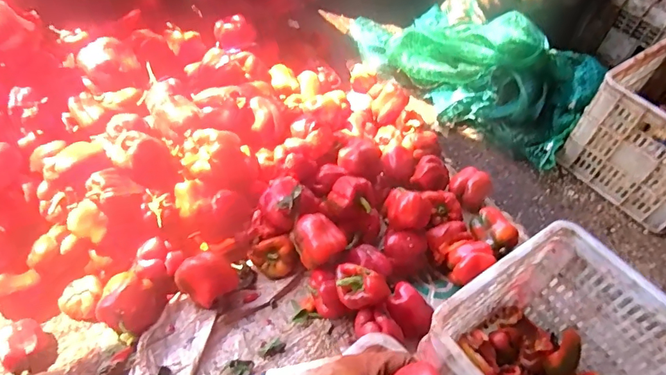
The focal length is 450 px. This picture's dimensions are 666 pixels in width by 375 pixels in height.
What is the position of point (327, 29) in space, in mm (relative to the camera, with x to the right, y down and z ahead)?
(-18, -532, 1518)

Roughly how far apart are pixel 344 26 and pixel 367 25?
0.08 metres

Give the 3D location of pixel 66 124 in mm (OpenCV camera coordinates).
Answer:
(-563, -132, 948)

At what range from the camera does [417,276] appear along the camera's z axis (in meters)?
1.00

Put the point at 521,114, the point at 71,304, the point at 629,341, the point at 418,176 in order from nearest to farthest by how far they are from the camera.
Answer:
the point at 629,341 → the point at 71,304 → the point at 418,176 → the point at 521,114

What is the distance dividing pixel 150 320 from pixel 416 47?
1.09 m

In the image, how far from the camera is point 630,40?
138.8cm

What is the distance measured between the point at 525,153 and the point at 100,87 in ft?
3.60

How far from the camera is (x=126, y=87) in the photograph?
100.6cm

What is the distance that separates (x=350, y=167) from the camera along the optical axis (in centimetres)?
103.3

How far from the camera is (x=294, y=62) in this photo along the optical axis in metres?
1.29

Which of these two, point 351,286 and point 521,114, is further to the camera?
point 521,114

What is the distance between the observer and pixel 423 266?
988 millimetres

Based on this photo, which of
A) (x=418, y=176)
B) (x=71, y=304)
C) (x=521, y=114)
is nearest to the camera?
(x=71, y=304)

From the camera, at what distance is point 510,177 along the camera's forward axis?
124.6cm

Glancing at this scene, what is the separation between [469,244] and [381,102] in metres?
0.47

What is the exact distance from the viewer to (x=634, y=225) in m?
1.18

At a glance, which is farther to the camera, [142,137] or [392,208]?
[392,208]

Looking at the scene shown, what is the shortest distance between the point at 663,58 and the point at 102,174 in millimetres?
1530

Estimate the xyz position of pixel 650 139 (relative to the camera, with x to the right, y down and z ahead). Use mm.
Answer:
(765, -117, 1083)

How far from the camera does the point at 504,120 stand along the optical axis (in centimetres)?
130.6

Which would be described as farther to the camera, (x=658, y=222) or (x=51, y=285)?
(x=658, y=222)
